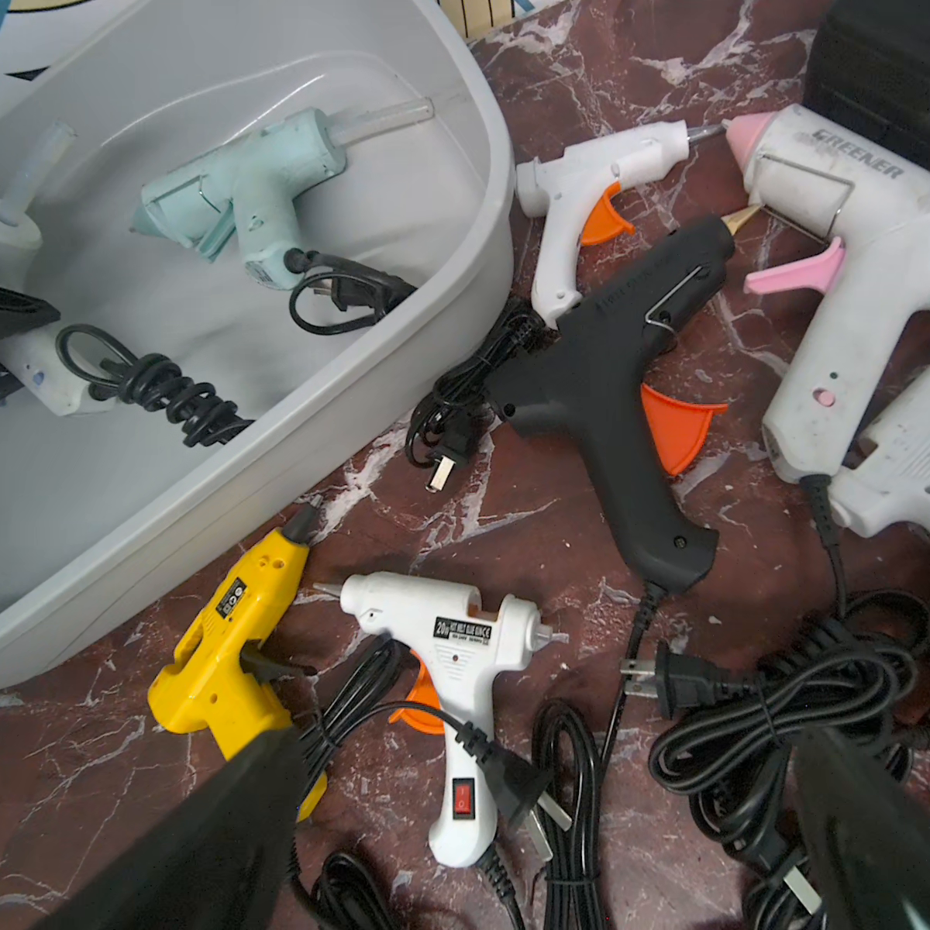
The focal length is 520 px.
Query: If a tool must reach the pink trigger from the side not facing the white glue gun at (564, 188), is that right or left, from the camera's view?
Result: Right
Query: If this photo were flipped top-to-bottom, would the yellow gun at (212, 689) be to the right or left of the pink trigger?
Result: Left
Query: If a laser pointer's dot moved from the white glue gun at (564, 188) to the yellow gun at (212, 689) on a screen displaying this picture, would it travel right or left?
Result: Left
